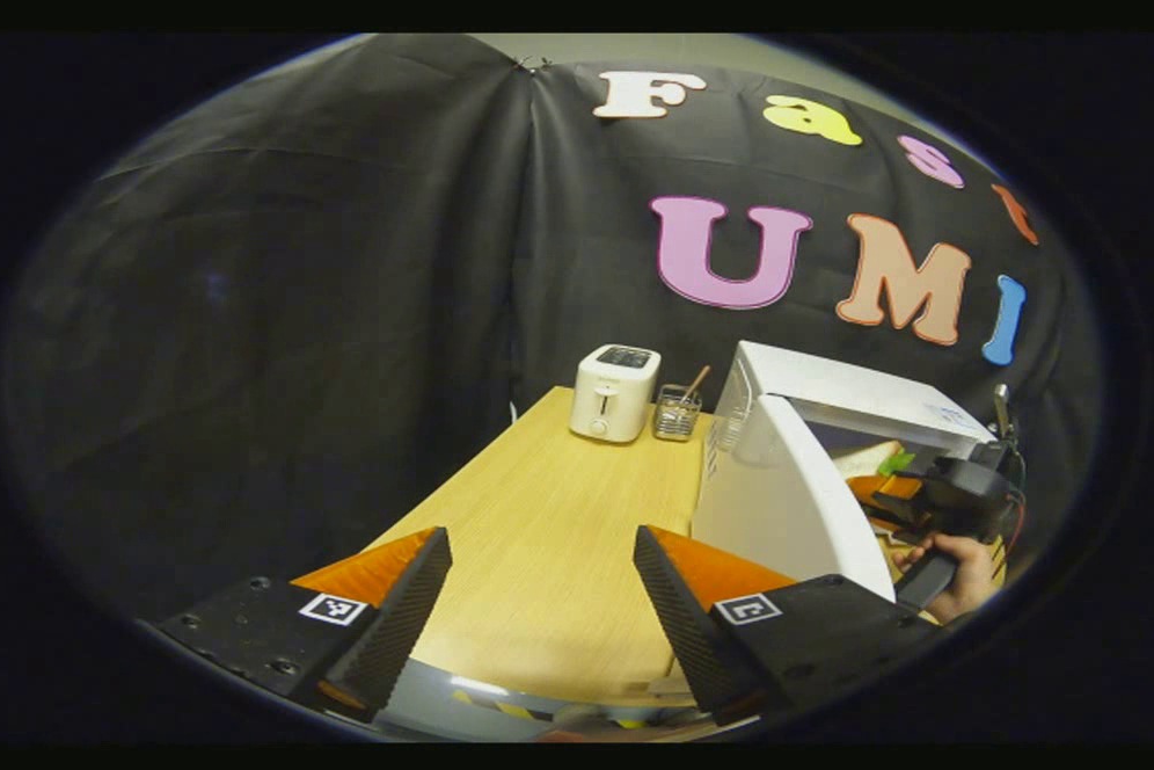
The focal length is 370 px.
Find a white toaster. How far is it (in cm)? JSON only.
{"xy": [615, 372], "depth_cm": 56.6}
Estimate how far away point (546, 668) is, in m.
0.24
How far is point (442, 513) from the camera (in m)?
0.42
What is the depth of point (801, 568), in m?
0.15
